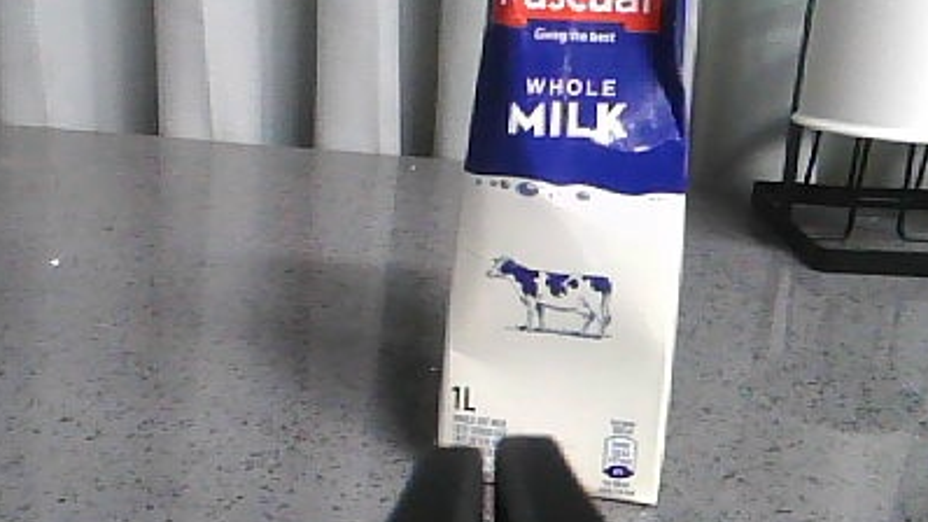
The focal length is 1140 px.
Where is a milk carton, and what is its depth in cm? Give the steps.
Pixel: (563, 320)
Endpoints: (467, 165), (685, 184)
Span in pixels = √((685 - 467)² + (184 - 165)²) = 219 px
Real span ≈ 6.6 cm
Depth = focal length · real span / span in pixels = 1140 · 6.6 / 219 = 34.4 cm
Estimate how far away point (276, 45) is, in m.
0.794
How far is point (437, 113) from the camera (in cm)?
80.3
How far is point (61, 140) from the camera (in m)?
0.755
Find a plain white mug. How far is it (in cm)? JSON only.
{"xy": [898, 52], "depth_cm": 57.1}
